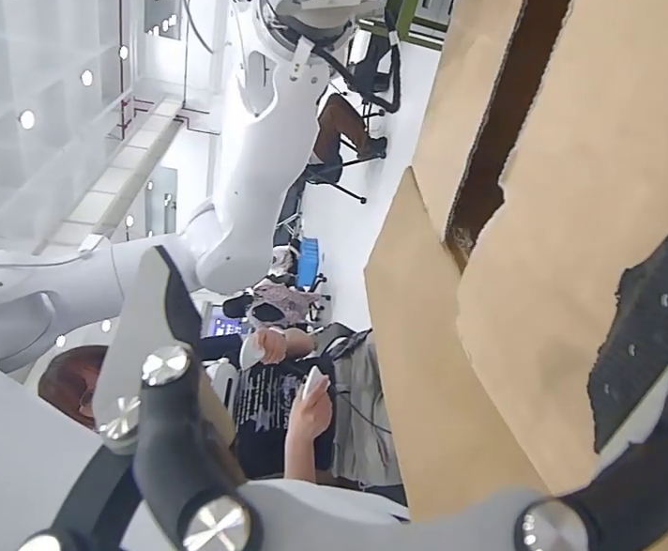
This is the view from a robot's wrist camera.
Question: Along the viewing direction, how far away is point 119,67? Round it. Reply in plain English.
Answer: Approximately 6.2 m.

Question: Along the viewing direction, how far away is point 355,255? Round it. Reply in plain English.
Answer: Approximately 3.7 m.

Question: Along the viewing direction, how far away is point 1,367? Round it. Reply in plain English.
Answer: Approximately 0.5 m.

